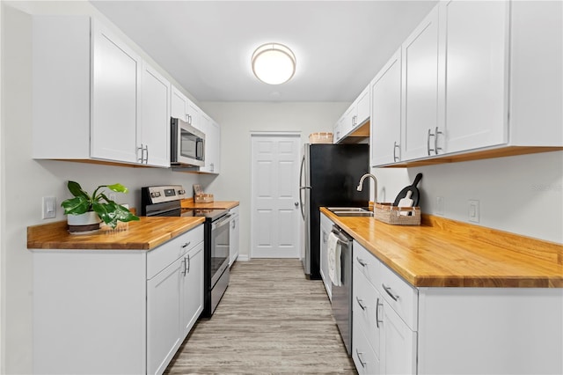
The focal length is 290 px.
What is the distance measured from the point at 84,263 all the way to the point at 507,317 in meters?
1.89

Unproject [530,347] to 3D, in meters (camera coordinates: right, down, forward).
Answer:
(0.84, 0.54, 0.97)

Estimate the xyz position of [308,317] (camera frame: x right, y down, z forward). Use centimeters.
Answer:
(25, 119, 262)

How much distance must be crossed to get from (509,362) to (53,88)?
7.81ft

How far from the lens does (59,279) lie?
1.52 meters

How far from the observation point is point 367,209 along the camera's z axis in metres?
3.56

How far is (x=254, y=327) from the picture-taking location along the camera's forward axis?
244 cm

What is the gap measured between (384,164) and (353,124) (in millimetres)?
1090

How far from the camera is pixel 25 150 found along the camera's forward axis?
152cm

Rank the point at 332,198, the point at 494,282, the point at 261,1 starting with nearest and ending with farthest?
1. the point at 494,282
2. the point at 261,1
3. the point at 332,198

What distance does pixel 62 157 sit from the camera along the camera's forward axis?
1.57 meters

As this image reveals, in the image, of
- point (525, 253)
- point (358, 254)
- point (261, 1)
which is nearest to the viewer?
point (525, 253)

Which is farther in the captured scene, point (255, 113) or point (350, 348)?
point (255, 113)

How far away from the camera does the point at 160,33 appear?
2.52 meters

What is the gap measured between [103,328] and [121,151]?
1.04m

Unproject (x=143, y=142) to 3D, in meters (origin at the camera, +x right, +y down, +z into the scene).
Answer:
(-1.03, -0.34, 2.15)

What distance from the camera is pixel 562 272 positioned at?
1.03 meters

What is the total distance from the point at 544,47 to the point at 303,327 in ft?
7.67

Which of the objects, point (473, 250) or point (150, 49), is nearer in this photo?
point (473, 250)

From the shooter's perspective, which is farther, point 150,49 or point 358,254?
point 150,49

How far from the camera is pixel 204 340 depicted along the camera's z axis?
224 cm

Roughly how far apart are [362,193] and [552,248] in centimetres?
254

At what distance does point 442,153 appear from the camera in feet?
4.71
